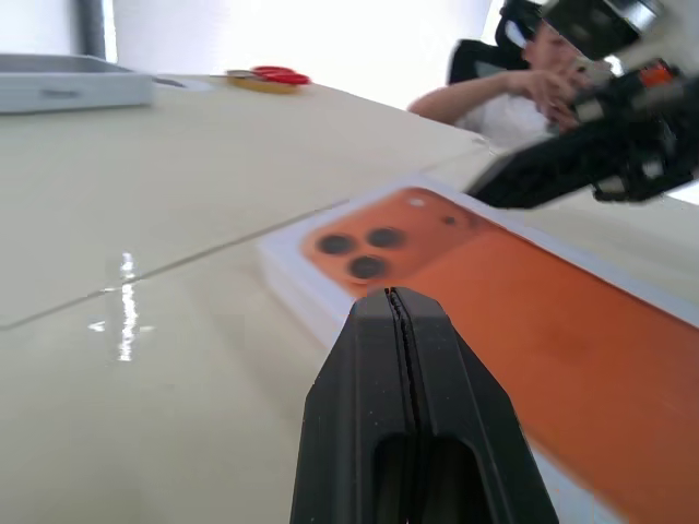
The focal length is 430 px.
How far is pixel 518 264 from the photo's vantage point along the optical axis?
6.41 inches

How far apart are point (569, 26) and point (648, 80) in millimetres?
46

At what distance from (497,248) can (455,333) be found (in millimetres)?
107

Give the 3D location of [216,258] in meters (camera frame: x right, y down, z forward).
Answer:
(-0.070, -0.003, 0.220)

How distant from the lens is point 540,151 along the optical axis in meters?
0.199

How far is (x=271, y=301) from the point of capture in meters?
0.198

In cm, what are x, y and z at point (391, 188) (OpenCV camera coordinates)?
(1.9, -3.7, 21.2)

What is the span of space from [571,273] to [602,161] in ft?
0.235

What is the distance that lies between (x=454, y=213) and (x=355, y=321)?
128mm

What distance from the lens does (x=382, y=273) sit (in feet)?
0.521

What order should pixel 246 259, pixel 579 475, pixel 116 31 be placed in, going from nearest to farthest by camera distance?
pixel 579 475
pixel 246 259
pixel 116 31

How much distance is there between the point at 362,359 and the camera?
0.219ft

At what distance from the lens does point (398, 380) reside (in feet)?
0.211

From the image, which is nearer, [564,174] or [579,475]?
[579,475]

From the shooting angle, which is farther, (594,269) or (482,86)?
(482,86)

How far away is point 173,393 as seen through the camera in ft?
0.468

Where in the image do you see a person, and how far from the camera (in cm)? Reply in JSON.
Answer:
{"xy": [513, 94], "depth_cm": 92.3}

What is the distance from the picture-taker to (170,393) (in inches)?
5.61
